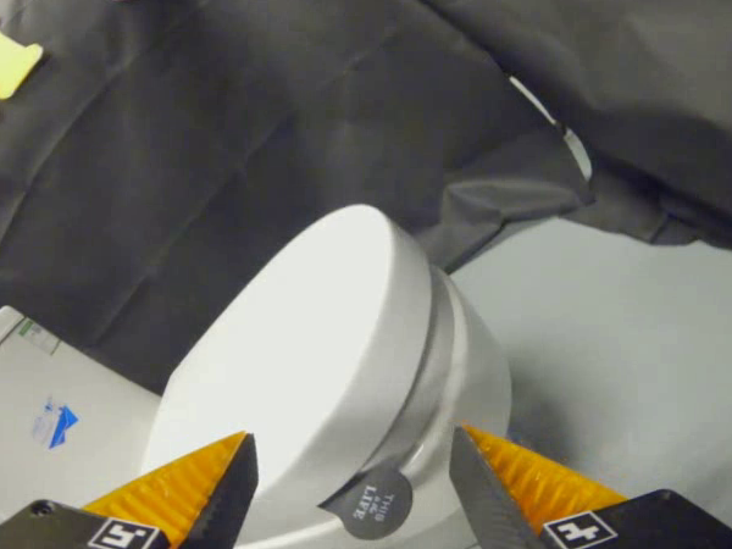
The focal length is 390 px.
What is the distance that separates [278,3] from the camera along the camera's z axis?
64.9 cm

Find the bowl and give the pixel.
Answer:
(473, 386)

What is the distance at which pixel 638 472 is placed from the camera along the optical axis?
0.34 metres

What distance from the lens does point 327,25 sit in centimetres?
69.7

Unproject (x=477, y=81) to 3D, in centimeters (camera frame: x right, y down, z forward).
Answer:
(24.9, -49.1, 74.6)

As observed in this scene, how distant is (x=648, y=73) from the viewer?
0.35 meters

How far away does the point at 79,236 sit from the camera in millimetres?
792

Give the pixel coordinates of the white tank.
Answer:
[22, 416]

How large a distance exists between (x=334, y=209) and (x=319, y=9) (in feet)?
1.93

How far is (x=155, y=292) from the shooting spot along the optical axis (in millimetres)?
944

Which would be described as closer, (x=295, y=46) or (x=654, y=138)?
(x=654, y=138)

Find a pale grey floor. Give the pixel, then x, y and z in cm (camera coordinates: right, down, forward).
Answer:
(663,349), at (43.9, 12.4, 44.4)

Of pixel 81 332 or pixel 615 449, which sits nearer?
pixel 615 449

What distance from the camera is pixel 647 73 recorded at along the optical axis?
0.35m

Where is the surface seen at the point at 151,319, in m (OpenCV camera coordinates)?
(-0.596, 0.141, 0.975)

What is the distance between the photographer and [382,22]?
0.68 meters

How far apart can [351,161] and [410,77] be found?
0.932 feet

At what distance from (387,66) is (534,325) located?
703mm

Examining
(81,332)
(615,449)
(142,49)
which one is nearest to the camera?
(615,449)

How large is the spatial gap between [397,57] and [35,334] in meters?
0.94
